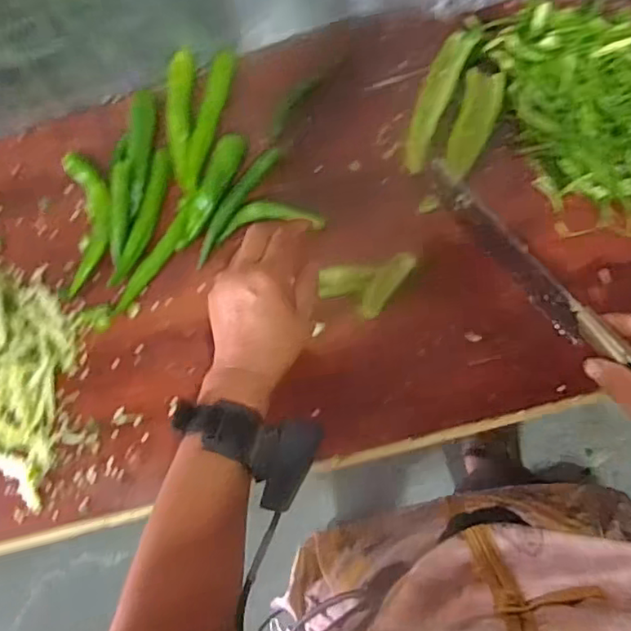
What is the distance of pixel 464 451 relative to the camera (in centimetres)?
121.7

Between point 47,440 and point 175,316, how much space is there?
168mm

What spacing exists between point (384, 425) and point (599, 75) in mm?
342

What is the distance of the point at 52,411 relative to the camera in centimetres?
56.7

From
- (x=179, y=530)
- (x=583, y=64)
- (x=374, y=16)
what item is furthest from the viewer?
(x=374, y=16)

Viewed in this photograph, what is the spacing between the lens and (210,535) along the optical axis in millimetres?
397

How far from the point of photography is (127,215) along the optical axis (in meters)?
0.579

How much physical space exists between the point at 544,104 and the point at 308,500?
90.2cm

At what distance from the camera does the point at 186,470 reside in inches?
15.75

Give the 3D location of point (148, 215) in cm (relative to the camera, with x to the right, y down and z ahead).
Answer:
(-15.7, -9.3, 58.4)

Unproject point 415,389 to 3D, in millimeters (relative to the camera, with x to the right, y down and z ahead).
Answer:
(89, 69, 550)

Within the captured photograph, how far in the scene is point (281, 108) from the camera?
0.598 meters

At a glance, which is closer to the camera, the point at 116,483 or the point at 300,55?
the point at 116,483

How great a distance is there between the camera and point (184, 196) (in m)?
0.576

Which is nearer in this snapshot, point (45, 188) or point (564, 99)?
point (564, 99)

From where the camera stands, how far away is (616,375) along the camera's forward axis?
1.386 ft

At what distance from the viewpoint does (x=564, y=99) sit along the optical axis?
538mm

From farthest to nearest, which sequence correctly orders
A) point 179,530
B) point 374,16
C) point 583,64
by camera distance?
point 374,16, point 583,64, point 179,530

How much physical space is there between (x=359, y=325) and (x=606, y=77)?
0.938 feet

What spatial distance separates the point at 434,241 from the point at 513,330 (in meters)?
0.103

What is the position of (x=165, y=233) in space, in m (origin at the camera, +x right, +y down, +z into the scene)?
(-0.142, -0.075, 0.584)

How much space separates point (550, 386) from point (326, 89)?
1.125 feet
